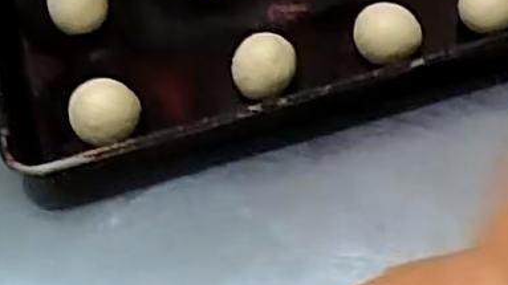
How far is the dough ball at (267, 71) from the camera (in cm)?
62.5
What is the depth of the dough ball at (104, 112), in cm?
60.7
